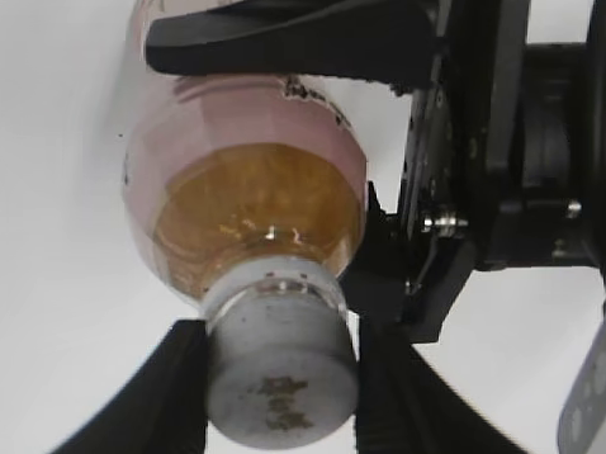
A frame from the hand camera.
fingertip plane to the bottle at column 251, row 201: 2.4 cm
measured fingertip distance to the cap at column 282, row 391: 1.4 cm
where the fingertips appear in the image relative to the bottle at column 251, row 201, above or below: below
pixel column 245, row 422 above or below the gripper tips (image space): below
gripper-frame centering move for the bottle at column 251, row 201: 0.6 cm to the left and 2.6 cm up
